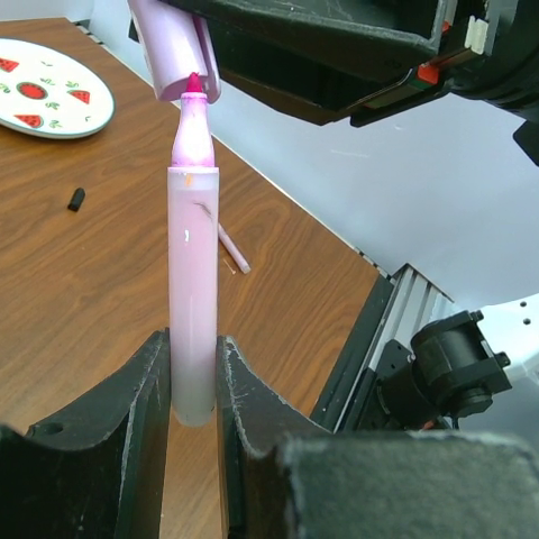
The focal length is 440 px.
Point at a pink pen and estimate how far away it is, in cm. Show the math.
Pixel: (192, 171)
Edges: (193, 73), (193, 426)
Apparent span = 426 − 73 = 353 px
True span ≈ 10.3 cm
Distance from the camera = focal length × true span / apparent span = 440 × 10.3 / 353 = 12.8 cm
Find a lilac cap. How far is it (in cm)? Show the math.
Pixel: (174, 38)
Edges: (146, 58), (210, 39)
Apparent span = √((210 − 146)² + (58 − 39)²) = 67 px
True span ≈ 1.9 cm
Distance from the camera = focal length × true span / apparent span = 440 × 1.9 / 67 = 12.5 cm
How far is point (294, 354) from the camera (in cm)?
51.0
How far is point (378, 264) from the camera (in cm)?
76.3
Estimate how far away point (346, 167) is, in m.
0.713
